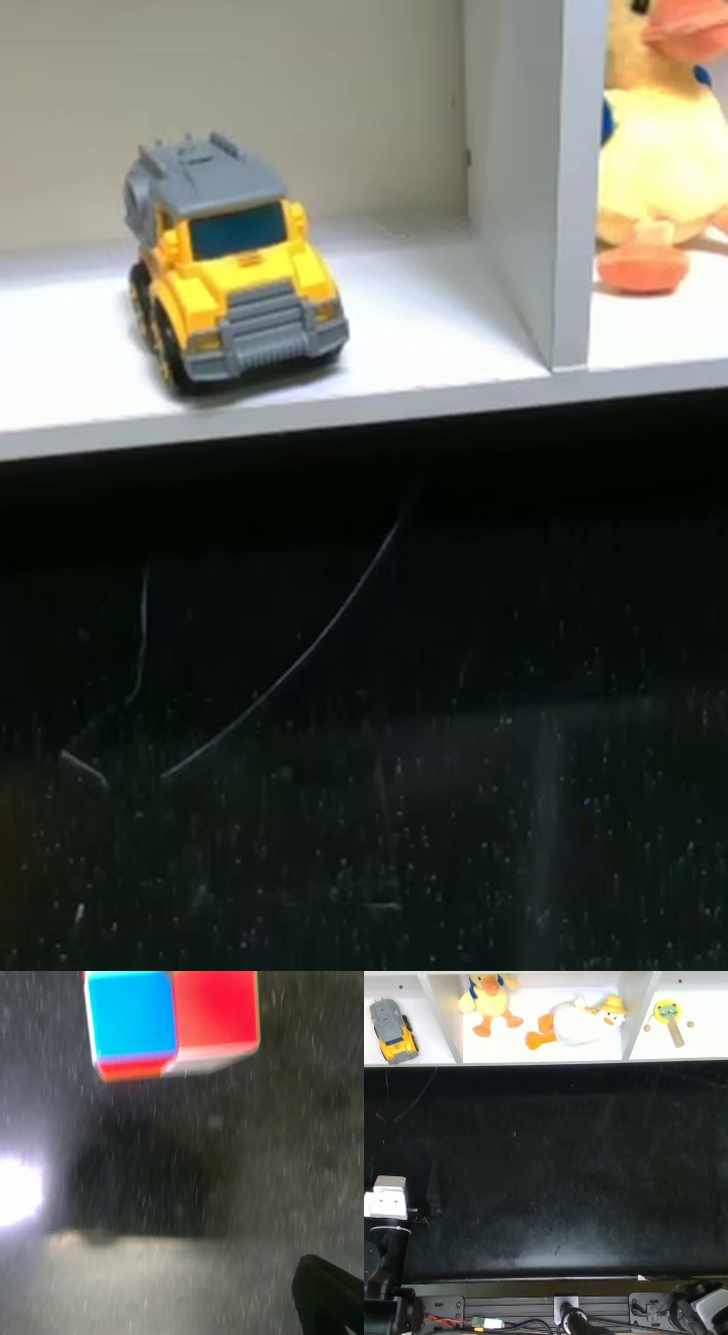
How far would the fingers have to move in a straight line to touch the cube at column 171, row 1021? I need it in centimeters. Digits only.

7.1

